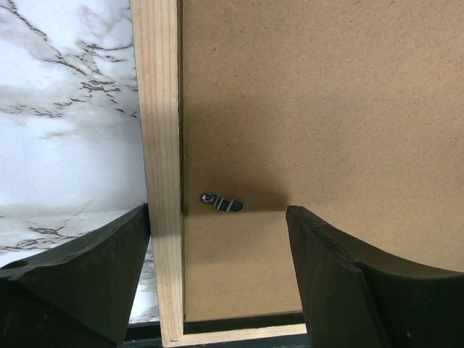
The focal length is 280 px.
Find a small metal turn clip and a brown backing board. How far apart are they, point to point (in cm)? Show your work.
Small metal turn clip: pixel (212, 199), depth: about 15.3 cm
Brown backing board: pixel (322, 105), depth: about 13.6 cm
Difference across the image: about 7.2 cm
Depth difference = 15.3 - 13.6 = 1.7 cm
Straight-line distance = sqrt(difference across the image^2 + depth difference^2) = sqrt(7.2^2 + 1.7^2) = 7.4 cm
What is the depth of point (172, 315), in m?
0.182
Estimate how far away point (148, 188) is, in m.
0.131
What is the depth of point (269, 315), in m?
0.216
